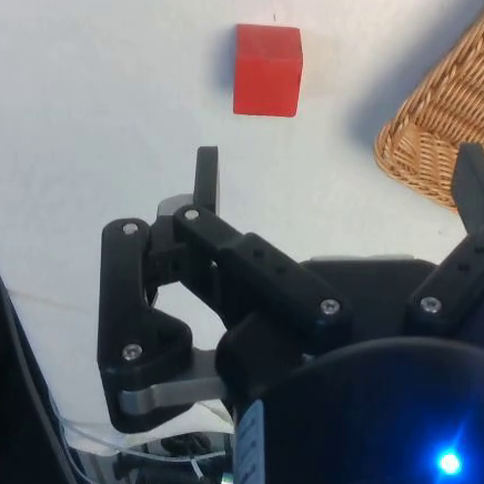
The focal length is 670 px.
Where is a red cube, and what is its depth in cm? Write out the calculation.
Pixel: (266, 69)
Edge pixels: (266, 116), (270, 27)
Span in the image = sqrt((270 - 266)**2 + (116 - 27)**2) = 89 px
Physical span ~ 6.6 cm
Distance from the camera = focal length * physical span / span in the image = 670 * 6.6 / 89 = 49.7 cm
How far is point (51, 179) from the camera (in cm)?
63.0
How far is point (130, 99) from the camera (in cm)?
56.8
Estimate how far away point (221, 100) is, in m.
0.57
